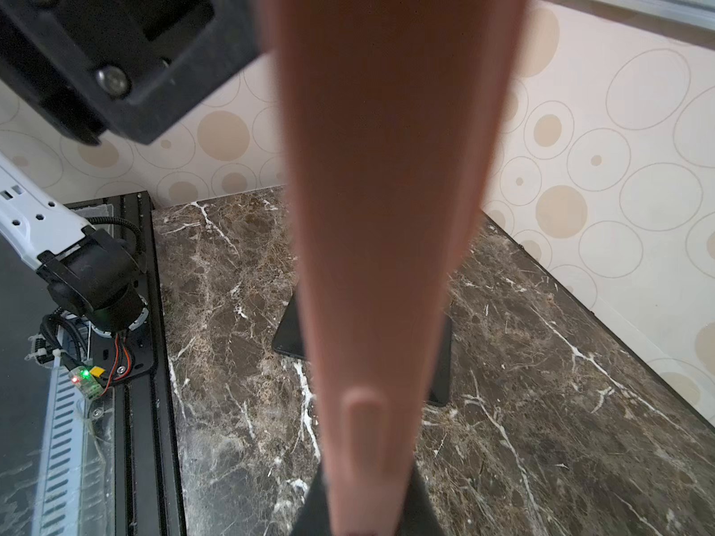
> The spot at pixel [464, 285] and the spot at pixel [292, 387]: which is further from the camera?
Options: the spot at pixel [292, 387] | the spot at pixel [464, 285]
the spot at pixel [464, 285]
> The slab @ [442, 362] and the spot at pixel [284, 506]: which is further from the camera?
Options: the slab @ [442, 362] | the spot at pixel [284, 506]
the slab @ [442, 362]
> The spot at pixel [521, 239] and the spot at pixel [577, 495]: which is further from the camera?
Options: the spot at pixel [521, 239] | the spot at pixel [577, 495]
the spot at pixel [521, 239]
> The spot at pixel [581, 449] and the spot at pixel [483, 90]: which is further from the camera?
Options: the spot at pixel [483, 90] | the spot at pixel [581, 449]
the spot at pixel [581, 449]
